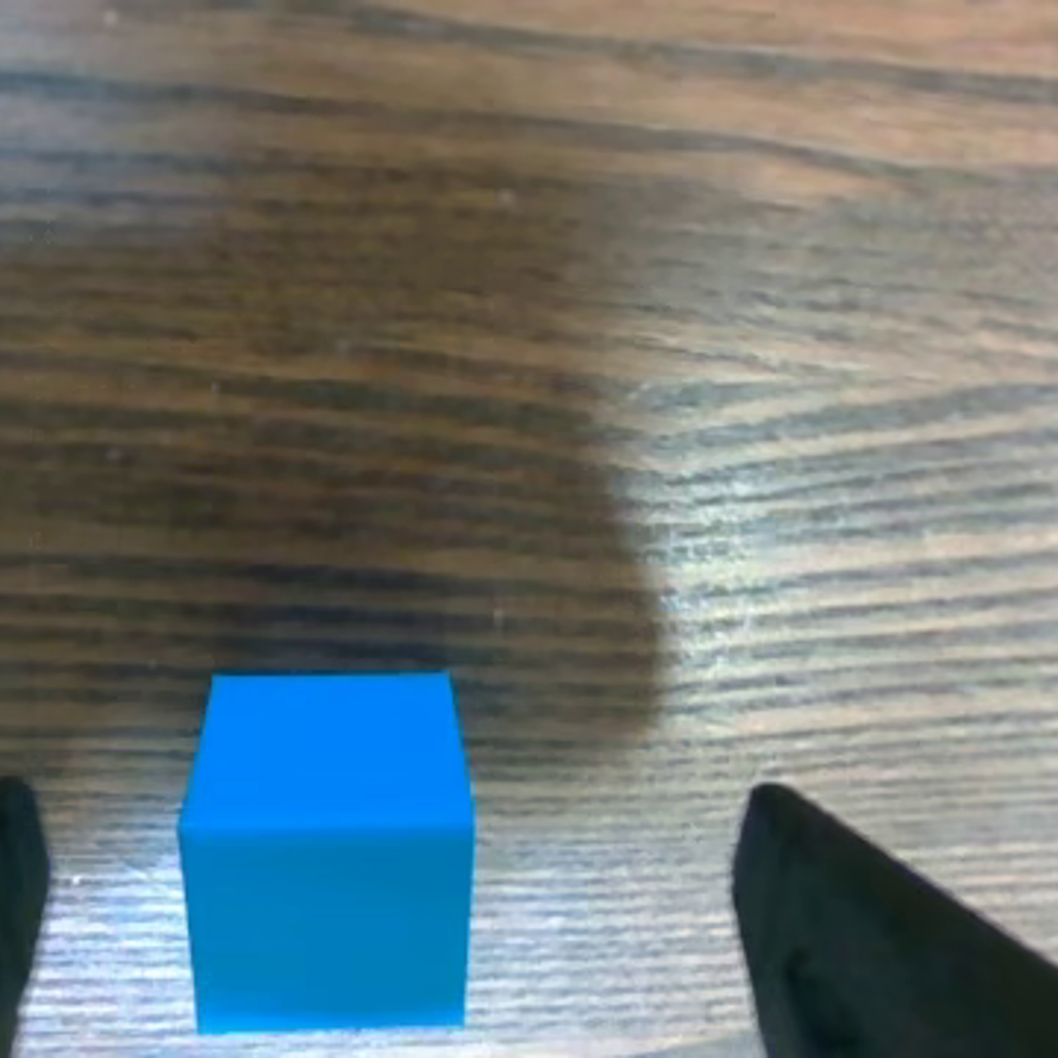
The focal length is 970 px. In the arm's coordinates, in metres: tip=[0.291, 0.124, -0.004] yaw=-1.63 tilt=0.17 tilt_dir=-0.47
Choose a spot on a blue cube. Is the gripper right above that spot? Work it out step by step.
Blue cube: at (330, 847)
Where the gripper would land: (398, 834)
Error right in the image ≈ -0.007 m
Error up in the image ≈ 0.009 m
Image right, in the arm's axes = (cos(yaw), sin(yaw)) = (cos(-1.63), sin(-1.63)) = (-0.059, -0.998)
Image up, in the arm's axes = (-sin(yaw), cos(yaw)) = (0.998, -0.059)
Move = error right × image right + error up × image up = -0.007 × (-0.059, -0.998) + 0.009 × (0.998, -0.059) = (0.009, 0.006) m
New position = tip + move = (0.291, 0.124) + (0.009, 0.006) = (0.300, 0.130) m
Length of the move = √(0.009² + 0.006²) = 0.011 m
Lined up (within 0.02 m)? 0.011 < 0.02, so yes
